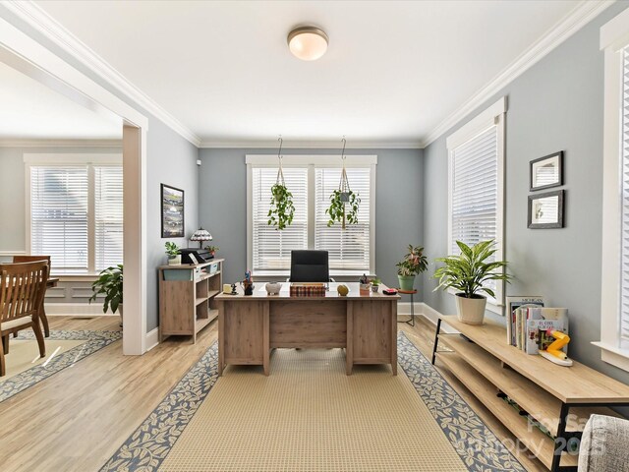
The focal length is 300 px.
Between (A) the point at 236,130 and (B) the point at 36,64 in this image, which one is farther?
(A) the point at 236,130

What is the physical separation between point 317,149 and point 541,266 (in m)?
3.45

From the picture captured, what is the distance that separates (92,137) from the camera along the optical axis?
4.62 meters

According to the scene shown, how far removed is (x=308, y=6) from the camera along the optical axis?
74.6 inches

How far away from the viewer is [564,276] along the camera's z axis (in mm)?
2104

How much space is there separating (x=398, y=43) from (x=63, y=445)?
355 centimetres

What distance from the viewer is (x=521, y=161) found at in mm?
2549

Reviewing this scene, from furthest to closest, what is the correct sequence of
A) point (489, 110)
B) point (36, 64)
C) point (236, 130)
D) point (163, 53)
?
point (236, 130)
point (489, 110)
point (163, 53)
point (36, 64)

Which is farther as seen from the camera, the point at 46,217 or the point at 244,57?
the point at 46,217

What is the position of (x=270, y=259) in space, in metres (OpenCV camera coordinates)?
(-0.71, 0.38, 4.88)

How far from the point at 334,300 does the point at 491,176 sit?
78.9 inches

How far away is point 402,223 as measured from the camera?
192 inches

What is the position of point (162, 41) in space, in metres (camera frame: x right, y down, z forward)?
(-1.15, -1.46, 2.26)

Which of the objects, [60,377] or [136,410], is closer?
[136,410]

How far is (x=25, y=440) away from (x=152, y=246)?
197 cm

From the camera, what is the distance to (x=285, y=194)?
175 inches

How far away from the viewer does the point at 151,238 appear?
3465mm

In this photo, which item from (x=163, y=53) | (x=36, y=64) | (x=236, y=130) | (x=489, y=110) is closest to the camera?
(x=36, y=64)

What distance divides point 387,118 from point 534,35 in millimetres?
1749

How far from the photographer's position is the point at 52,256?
188 inches

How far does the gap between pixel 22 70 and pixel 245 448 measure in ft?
9.60

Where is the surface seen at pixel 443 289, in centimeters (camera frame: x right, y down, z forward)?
(174, 72, 403)

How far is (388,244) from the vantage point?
4.87m
